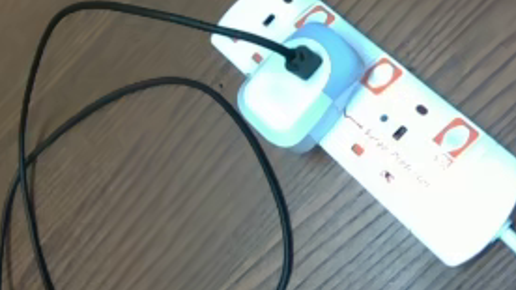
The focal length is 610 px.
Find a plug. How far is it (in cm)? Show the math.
Pixel: (298, 87)
Edge pixels: (259, 132), (348, 44)
Size in pixels = sqrt((348 - 259)**2 + (132 - 44)**2) = 125 px
Real size ~ 6.8 cm
Depth = focal length * real size / size in pixels = 610 * 6.8 / 125 = 33.2 cm
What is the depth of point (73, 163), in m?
0.46
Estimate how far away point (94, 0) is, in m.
0.48
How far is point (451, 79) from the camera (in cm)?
35.3
